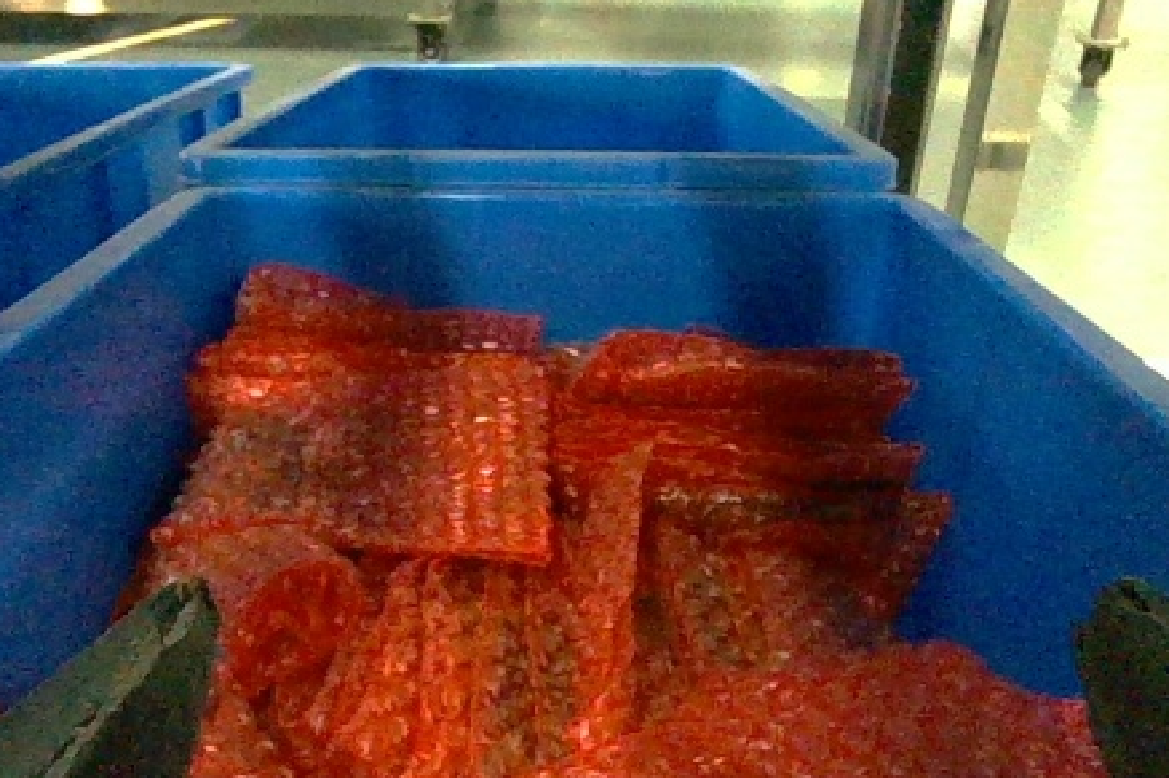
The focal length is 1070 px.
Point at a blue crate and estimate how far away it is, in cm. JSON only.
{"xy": [383, 126], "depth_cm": 91.5}
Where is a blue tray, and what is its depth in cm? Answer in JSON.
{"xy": [22, 167], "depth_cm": 55.3}
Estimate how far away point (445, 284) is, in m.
0.52
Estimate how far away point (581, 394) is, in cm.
43.7
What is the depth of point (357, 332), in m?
0.47
